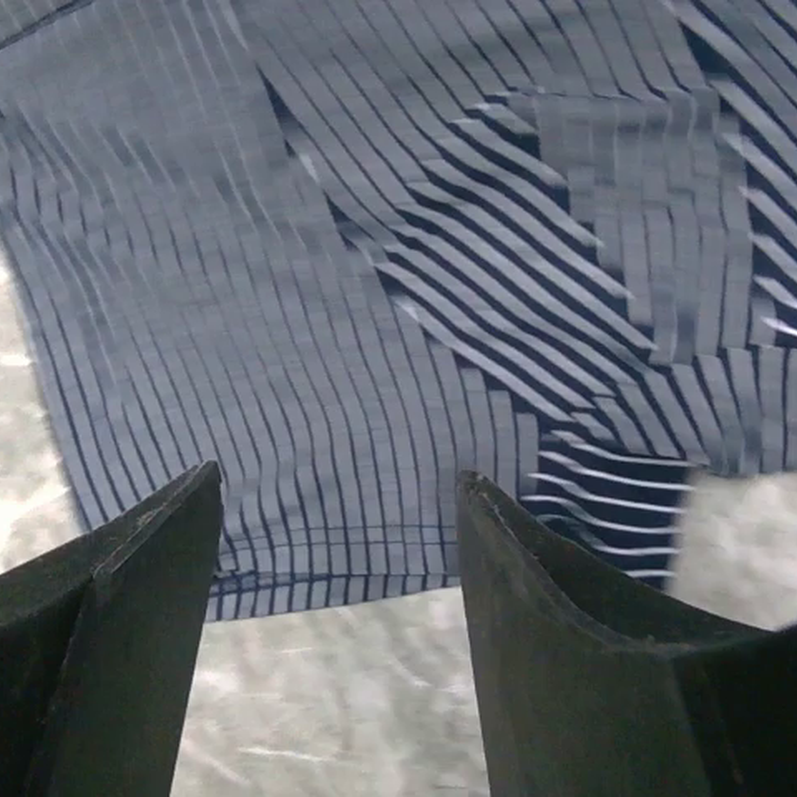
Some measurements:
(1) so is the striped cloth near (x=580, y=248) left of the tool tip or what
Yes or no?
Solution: no
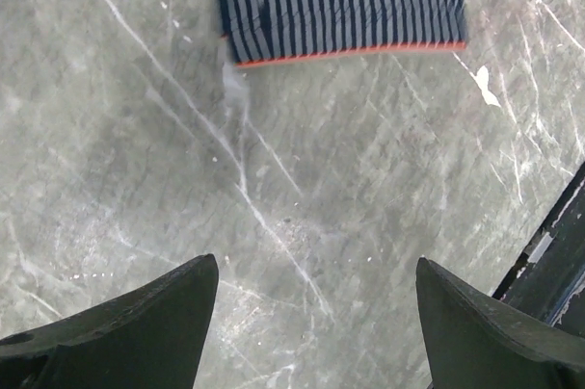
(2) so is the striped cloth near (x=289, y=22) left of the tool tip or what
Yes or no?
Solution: yes
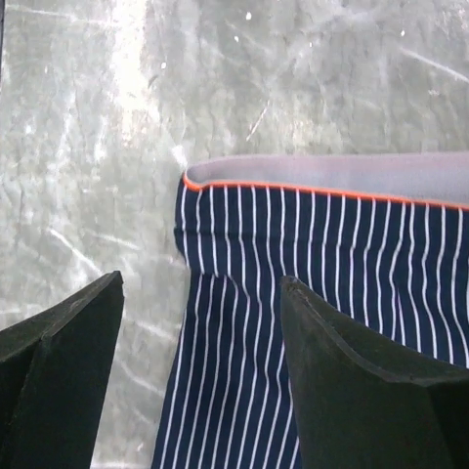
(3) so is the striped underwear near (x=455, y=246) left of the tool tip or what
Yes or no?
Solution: no
